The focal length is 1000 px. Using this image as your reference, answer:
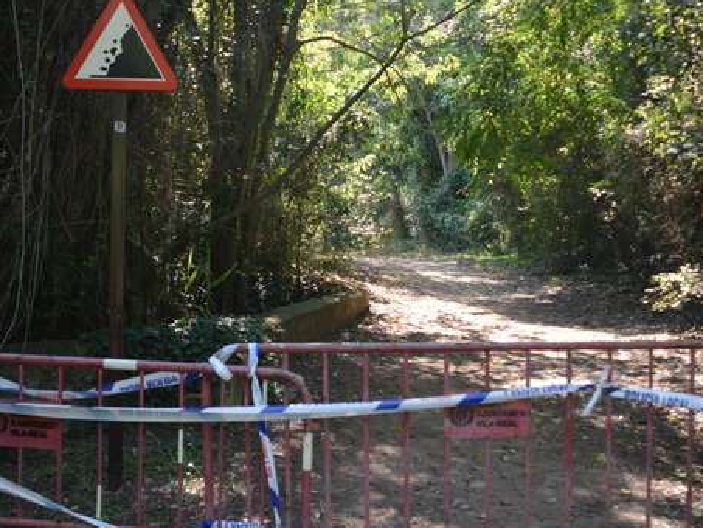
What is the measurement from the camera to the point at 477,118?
14.1m

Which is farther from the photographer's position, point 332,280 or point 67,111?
point 332,280

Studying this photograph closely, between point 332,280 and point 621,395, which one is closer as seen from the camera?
point 621,395

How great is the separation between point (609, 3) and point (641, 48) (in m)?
1.06

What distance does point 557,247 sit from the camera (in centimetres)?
2279

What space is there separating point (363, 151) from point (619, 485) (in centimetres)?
981

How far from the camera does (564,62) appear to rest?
14.1 m

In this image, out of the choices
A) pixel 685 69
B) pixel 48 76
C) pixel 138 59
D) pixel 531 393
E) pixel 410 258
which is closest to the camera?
pixel 531 393

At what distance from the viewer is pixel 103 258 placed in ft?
27.1

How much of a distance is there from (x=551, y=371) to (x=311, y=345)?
19.1ft

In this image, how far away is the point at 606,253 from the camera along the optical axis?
69.6 ft

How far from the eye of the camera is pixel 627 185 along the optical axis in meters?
16.7

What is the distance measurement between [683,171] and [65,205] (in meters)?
8.66

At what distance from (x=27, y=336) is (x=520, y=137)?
10236 millimetres

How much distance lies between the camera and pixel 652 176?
15564mm

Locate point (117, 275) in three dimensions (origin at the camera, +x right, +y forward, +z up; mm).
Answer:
(-1493, 6341, -74)

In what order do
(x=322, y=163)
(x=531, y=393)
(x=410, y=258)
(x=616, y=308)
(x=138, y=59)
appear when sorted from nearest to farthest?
(x=531, y=393) → (x=138, y=59) → (x=322, y=163) → (x=616, y=308) → (x=410, y=258)

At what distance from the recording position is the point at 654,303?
15.6 m

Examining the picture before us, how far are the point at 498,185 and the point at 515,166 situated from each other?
766 cm

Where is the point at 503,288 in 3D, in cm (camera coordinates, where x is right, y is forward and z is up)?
(331, 2172, -52)

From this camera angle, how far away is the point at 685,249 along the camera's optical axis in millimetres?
14512

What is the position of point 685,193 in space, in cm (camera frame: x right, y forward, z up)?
(469, 1405, 99)

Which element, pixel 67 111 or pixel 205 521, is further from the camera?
pixel 67 111
